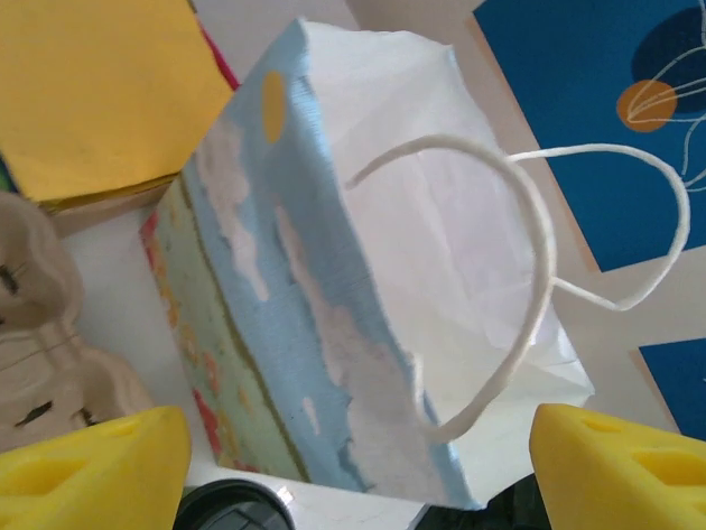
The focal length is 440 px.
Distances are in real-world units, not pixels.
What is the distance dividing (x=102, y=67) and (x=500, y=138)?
20.68 inches

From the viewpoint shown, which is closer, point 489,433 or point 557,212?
point 489,433

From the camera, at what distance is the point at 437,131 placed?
24.3 cm

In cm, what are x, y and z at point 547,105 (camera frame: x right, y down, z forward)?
(26.7, -21.9, 60.1)

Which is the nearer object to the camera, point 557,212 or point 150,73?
point 150,73

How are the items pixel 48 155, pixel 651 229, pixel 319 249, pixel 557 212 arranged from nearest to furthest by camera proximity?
pixel 319 249 < pixel 48 155 < pixel 651 229 < pixel 557 212

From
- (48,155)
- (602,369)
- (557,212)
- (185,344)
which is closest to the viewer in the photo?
(48,155)

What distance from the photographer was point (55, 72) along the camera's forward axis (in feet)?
1.019

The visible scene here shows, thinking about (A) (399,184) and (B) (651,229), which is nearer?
(A) (399,184)

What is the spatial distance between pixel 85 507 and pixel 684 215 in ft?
2.209

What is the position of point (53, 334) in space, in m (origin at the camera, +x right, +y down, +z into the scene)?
(-0.182, 0.042, 0.264)

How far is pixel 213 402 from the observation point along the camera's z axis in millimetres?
332

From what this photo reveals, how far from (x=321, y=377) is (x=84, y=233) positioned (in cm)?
25.2

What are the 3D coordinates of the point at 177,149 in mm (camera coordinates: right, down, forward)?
(-143, -94, 358)

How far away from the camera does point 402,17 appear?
67.8cm

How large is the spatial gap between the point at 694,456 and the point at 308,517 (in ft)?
1.288

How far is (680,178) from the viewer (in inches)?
21.13

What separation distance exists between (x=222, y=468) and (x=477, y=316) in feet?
0.811

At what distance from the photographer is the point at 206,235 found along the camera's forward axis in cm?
26.8

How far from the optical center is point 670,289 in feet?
1.936

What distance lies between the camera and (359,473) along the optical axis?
209mm

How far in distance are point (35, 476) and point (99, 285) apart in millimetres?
312

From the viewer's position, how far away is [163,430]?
83 millimetres
